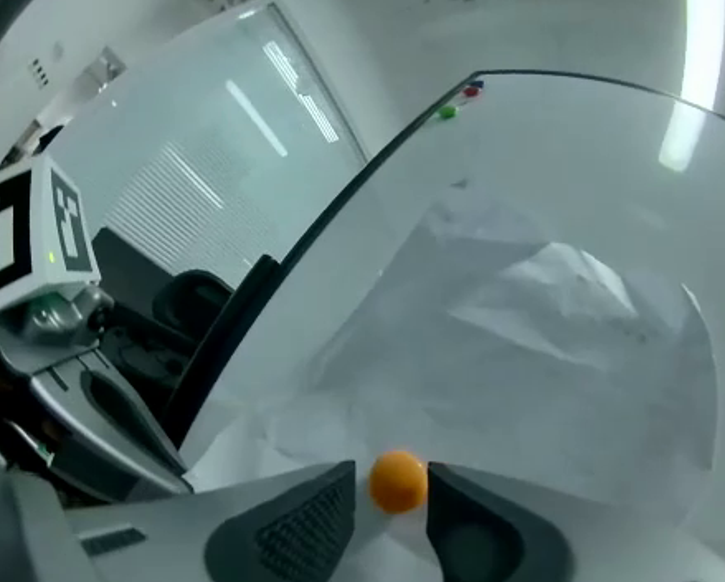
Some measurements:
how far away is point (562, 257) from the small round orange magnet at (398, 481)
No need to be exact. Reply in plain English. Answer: Estimated: 16 centimetres.
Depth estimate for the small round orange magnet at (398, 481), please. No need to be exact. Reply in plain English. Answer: That's 10 centimetres.
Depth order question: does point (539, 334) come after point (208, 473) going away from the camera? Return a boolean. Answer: false
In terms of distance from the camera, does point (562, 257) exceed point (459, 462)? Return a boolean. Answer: true
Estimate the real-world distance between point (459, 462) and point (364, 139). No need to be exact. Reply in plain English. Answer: The distance is about 204 centimetres.
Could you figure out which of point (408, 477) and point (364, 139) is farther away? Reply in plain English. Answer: That's point (364, 139).
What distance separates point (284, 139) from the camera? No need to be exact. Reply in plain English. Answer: Depth: 136 centimetres.
